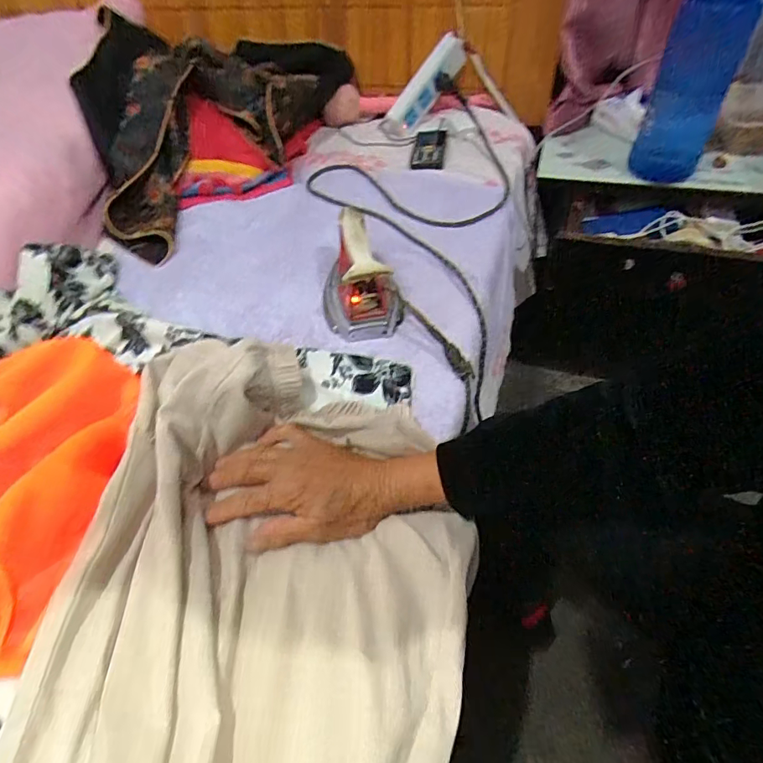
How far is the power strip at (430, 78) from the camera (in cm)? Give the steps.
Endpoints: (461, 39), (389, 134)
True size ≈ 22.6 cm
Size in the image = sqrt((461 - 389)^2 + (134 - 39)^2) = 119 px
Focal length ≈ 480 px
Distance = focal length * true size / size in the image = 480 * 22.6 / 119 = 91.2 cm
